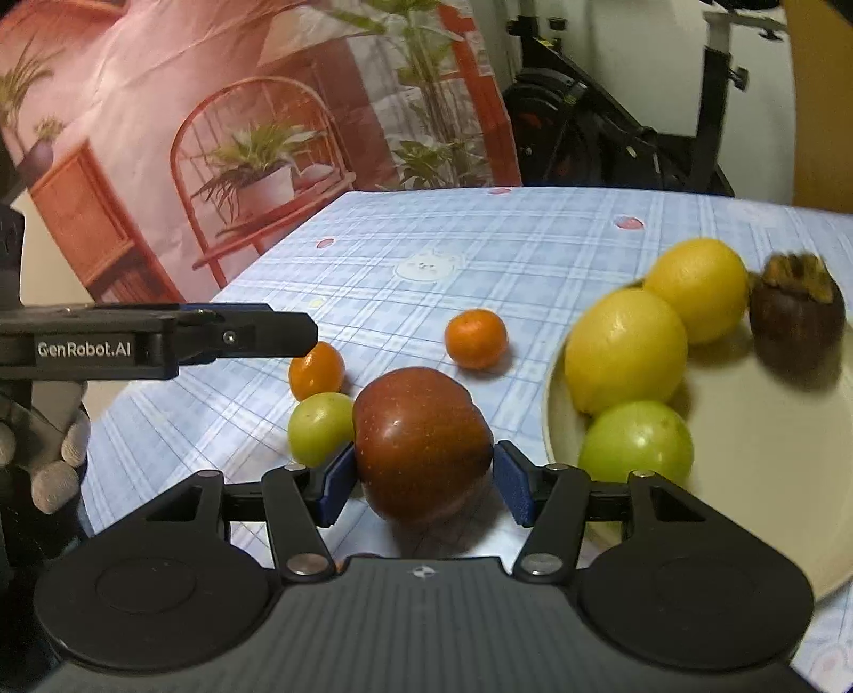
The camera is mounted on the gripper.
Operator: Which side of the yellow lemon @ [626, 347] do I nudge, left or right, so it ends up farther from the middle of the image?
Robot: left
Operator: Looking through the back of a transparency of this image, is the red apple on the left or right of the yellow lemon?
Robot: right
